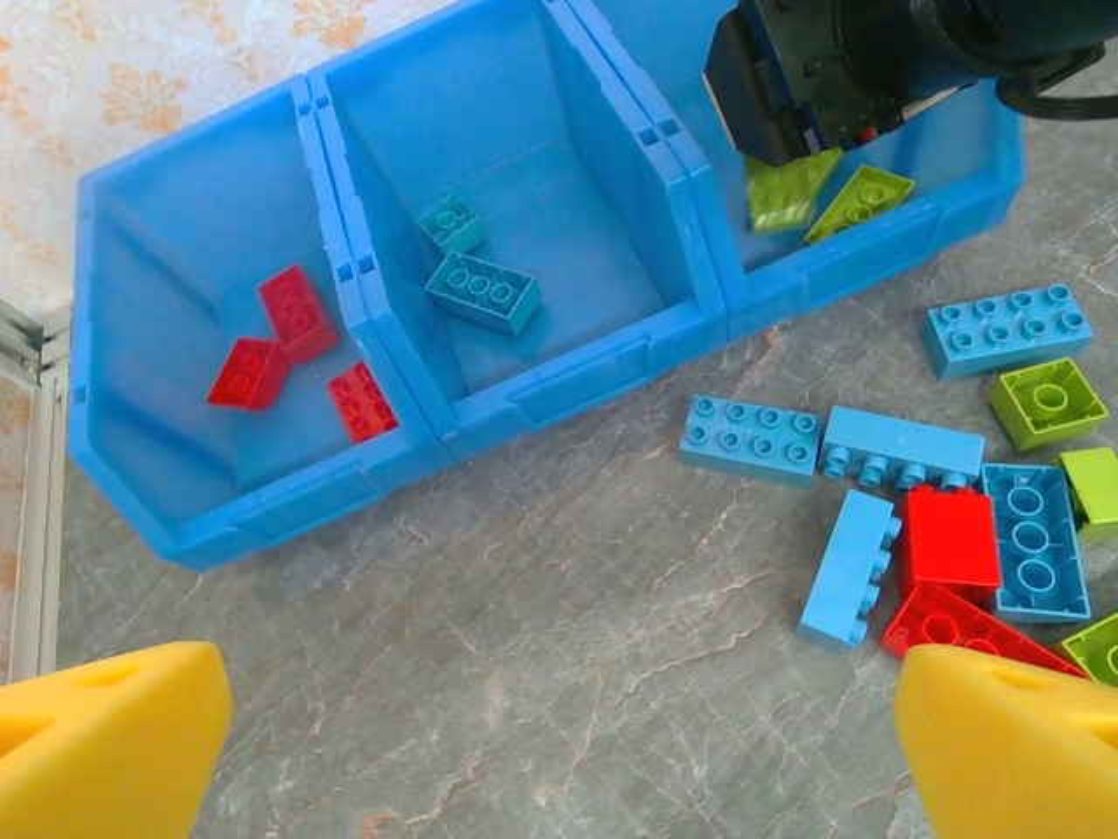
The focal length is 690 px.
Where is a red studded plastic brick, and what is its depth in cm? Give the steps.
Pixel: (301, 322)
Opposite edges: (274, 326), (320, 304)
Apparent size = √((320 − 274)² + (326 − 304)²) = 51 px
True size ≈ 3.3 cm
Distance = focal length × true size ÷ apparent size = 690 × 3.3 ÷ 51 = 44.6 cm
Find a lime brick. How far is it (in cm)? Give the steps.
Pixel: (1045, 402)
Opposite edges: (1039, 366), (1057, 441)
Apparent size = √((1057 − 1039)² + (441 − 366)²) = 77 px
True size ≈ 3.6 cm
Distance = focal length × true size ÷ apparent size = 690 × 3.6 ÷ 77 = 32.3 cm
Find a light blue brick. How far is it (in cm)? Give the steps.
Pixel: (752, 441)
Opposite edges: (685, 428), (817, 452)
Apparent size = √((817 − 685)² + (452 − 428)²) = 134 px
True size ≈ 6.3 cm
Distance = focal length × true size ÷ apparent size = 690 × 6.3 ÷ 134 = 32.4 cm
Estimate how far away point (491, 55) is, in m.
0.418
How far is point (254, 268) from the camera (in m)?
0.482
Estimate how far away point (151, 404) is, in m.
0.367
